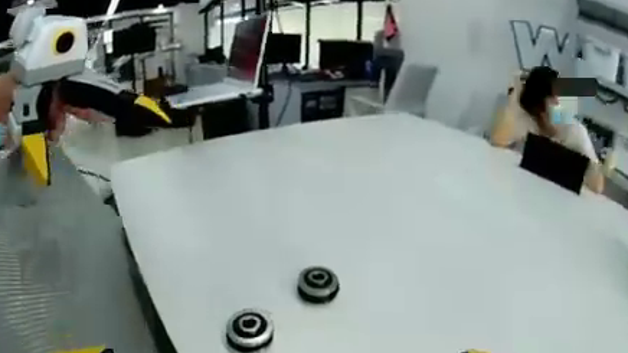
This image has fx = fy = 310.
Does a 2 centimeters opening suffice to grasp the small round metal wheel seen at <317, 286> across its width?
no

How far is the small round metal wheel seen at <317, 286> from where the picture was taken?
approximately 0.293 meters

